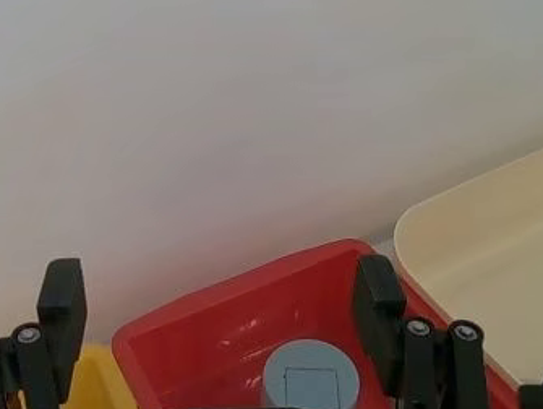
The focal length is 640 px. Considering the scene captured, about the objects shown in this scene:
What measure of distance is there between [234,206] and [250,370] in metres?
0.109

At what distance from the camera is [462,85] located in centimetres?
47.7

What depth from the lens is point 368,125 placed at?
452 millimetres

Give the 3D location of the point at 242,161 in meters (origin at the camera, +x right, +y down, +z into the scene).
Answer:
(-0.019, -0.027, 0.409)

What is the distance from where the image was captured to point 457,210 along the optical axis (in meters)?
0.489

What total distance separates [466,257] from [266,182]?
0.184m

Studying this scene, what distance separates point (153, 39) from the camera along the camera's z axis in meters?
0.329

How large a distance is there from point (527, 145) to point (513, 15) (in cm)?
13.4

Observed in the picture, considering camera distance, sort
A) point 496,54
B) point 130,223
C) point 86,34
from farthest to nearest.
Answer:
point 496,54 > point 130,223 > point 86,34

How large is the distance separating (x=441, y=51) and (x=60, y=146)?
0.868 feet

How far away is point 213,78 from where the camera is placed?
0.363 metres

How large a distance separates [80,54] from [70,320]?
195mm

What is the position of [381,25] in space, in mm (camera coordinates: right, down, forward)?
(68, -112, 406)

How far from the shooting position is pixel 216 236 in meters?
0.433

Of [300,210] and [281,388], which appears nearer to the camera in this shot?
[281,388]

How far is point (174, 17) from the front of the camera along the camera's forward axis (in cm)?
32.8

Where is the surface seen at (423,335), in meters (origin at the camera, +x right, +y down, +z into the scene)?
(0.035, 0.031, 0.152)

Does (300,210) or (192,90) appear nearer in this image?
(192,90)

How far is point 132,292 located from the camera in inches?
16.56

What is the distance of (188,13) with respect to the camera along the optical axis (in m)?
0.331

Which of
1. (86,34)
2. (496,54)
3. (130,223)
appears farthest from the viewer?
(496,54)

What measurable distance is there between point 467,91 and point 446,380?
375mm

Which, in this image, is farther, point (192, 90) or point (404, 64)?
point (404, 64)
